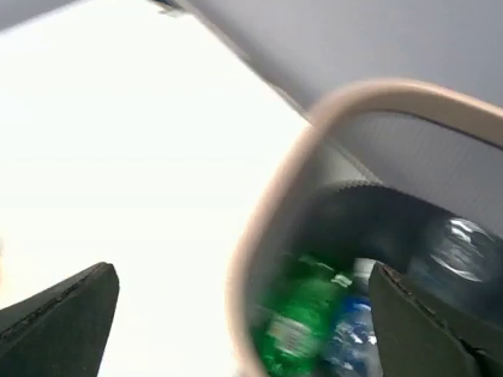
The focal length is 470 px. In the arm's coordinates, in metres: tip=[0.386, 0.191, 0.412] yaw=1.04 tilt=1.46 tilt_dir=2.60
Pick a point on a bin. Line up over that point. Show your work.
Bin: pixel (395, 150)
Going straight down, the gripper lands at: (231, 359)
Error right in the image ≈ 0.124 m
Error up in the image ≈ 0.184 m
Image right, in the arm's axes = (cos(yaw), sin(yaw)) = (cos(1.04), sin(1.04)) = (0.506, 0.862)
Image up, in the arm's axes = (-sin(yaw), cos(yaw)) = (-0.862, 0.506)
Move = error right · image right + error up · image up = 0.124 · (0.506, 0.862) + 0.184 · (-0.862, 0.506) = (-0.096, 0.200) m
New position = tip + move = (0.386, 0.191) + (-0.096, 0.200) = (0.290, 0.391) m
Distance to move = √((-0.096)² + 0.200²) = 0.222 m
Lined up before the move (within 0.02 m)? 0.222 ≥ 0.02, so no
